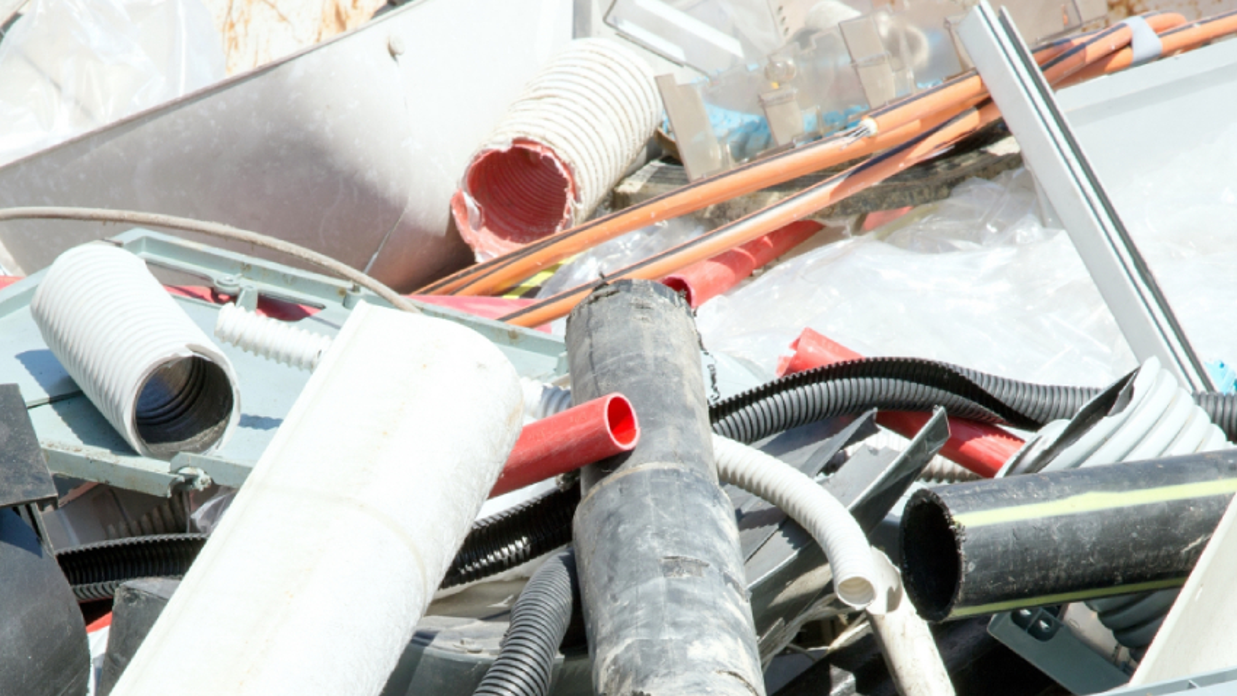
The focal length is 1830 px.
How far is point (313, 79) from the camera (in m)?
2.674
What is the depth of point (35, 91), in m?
2.993
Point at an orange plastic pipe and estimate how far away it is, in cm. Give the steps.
Position in the image: (760, 172)
Opposite edges: (435, 291), (1179, 19)
Size in the image = √((1179 - 435)² + (291 - 19)²) = 792 px
True size ≈ 121.0 cm
Depth = focal length · true size / size in the image = 1830 · 121.0 / 792 = 279.6 cm
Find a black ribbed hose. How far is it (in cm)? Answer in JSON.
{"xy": [821, 405], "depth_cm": 207.9}
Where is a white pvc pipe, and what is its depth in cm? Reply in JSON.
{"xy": [850, 577], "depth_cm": 178.1}
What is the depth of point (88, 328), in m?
1.972
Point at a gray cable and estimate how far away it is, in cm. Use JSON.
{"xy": [208, 230], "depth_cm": 232.5}
